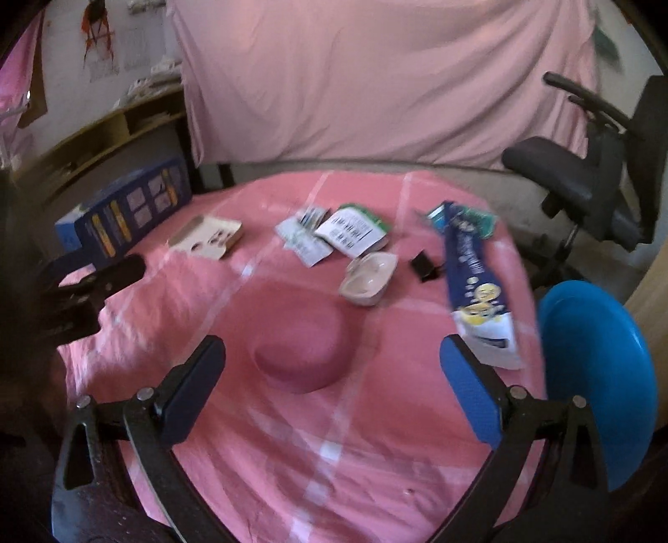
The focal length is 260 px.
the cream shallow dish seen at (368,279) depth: 0.175 m
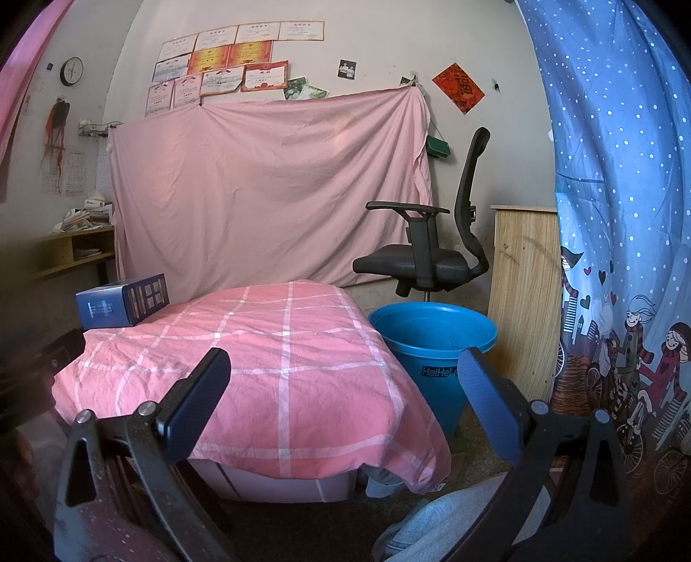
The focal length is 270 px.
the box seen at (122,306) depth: 0.343 m
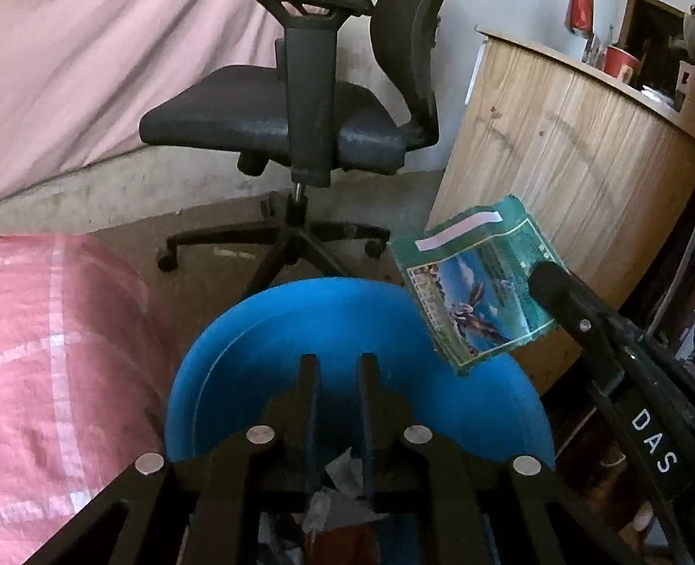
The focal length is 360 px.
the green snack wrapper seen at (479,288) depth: 0.147 m
